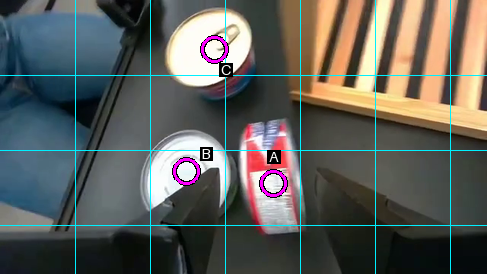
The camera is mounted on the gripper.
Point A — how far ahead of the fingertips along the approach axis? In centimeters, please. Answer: 3.6 cm
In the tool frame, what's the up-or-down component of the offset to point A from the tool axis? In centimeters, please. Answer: down 2.3 cm
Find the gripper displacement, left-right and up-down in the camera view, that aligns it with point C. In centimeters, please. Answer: left 3.7 cm / up 5.2 cm
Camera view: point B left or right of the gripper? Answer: left
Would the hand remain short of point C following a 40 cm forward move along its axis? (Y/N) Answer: N
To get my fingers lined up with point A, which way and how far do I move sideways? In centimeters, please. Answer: right 0.9 cm
